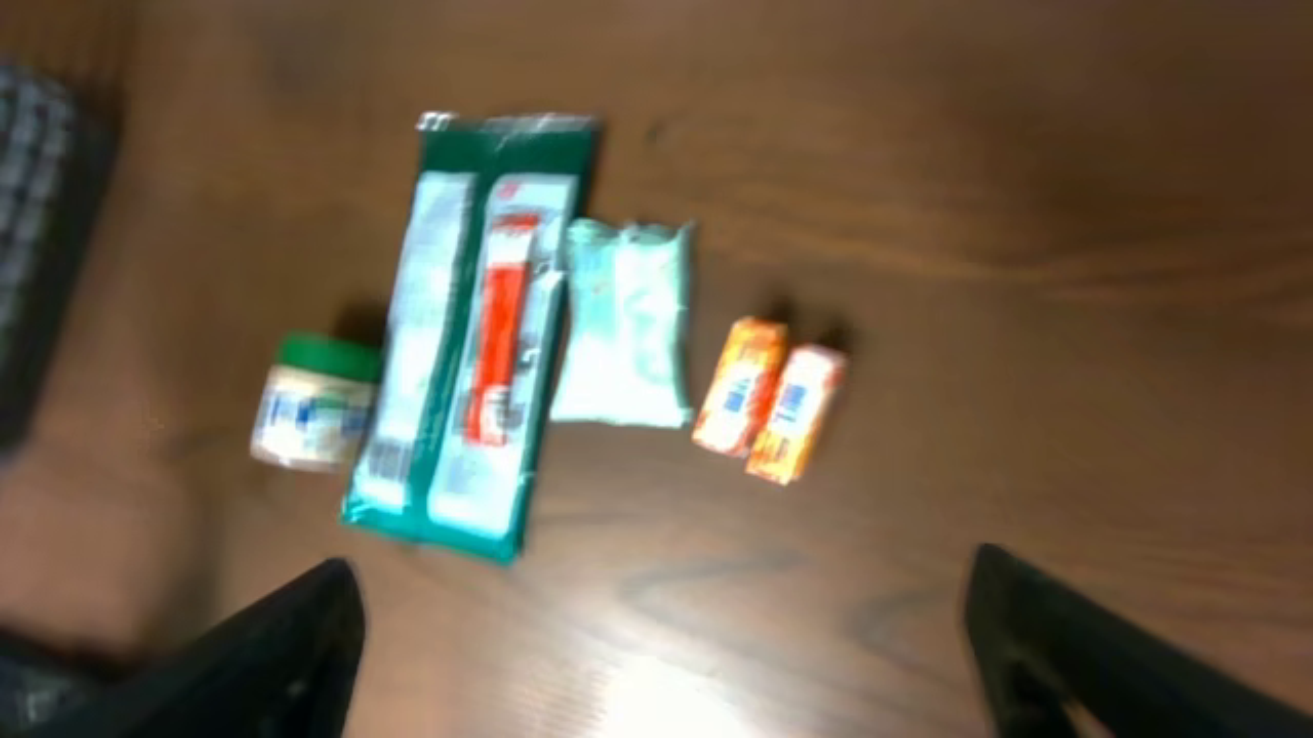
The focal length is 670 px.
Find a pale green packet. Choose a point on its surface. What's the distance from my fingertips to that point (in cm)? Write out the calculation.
Where the fingertips would meet: pixel (648, 610), depth ~ 9.5 cm
Pale green packet: pixel (626, 263), depth ~ 42.7 cm
Forward = object depth - fingertip depth = 42.7 - 9.5 = 33.2 cm
Right of the fingertips ~ -1.5 cm
Down from the fingertips ~ -10.1 cm
Total distance = sqrt(forward**2 + right**2 + down**2) = sqrt(33.2**2 + (-1.5)**2 + (-10.1)**2) = 34.7 cm
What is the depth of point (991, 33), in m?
0.415
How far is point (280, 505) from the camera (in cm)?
50.0
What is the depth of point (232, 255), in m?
0.544
